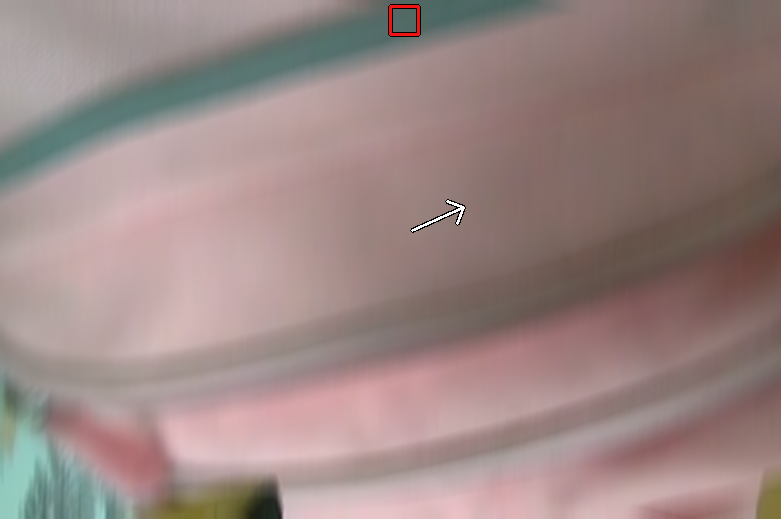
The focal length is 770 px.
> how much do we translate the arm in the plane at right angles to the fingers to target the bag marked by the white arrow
9 mm to the left, 15 mm up.
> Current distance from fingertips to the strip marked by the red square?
~93 mm.
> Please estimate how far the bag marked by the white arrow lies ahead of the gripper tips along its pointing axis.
~61 mm.
